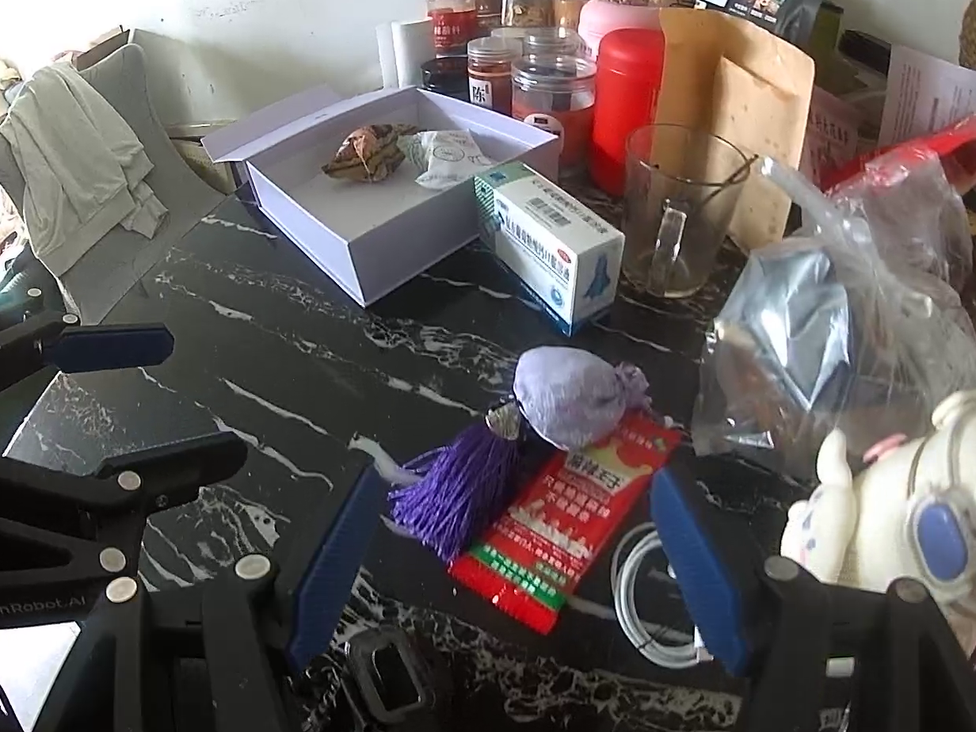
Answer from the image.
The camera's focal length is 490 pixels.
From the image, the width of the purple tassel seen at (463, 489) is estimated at 46 mm.
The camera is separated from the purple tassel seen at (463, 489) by 233 mm.
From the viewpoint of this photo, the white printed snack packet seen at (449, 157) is 416 mm away.
